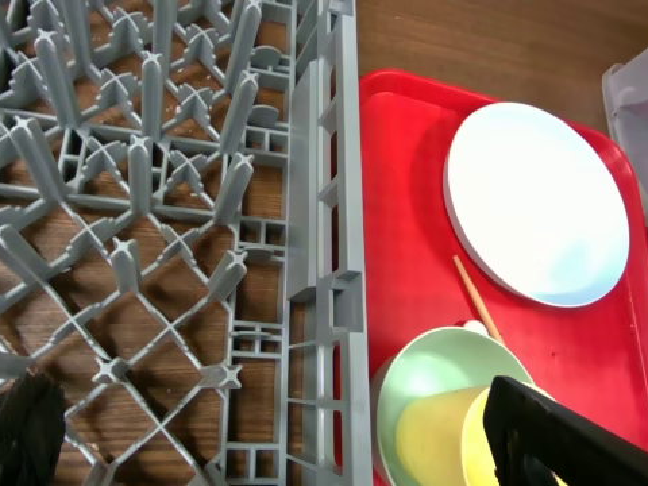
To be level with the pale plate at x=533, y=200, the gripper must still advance 12 inches.
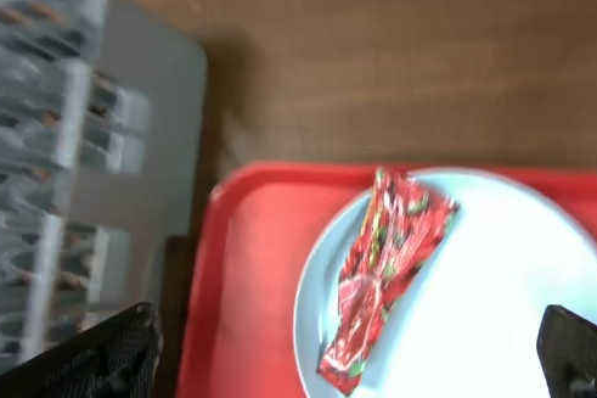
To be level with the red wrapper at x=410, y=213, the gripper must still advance 6 inches.
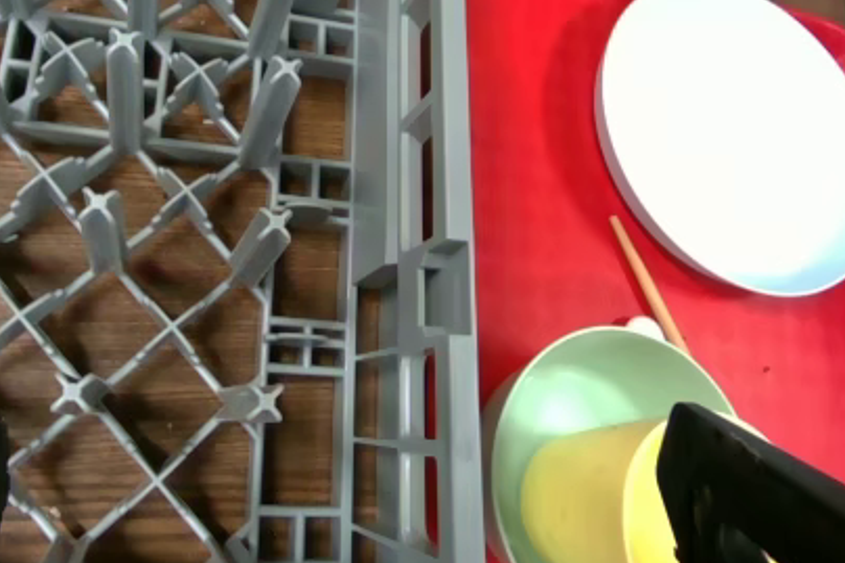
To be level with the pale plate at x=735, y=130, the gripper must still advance 12 inches.
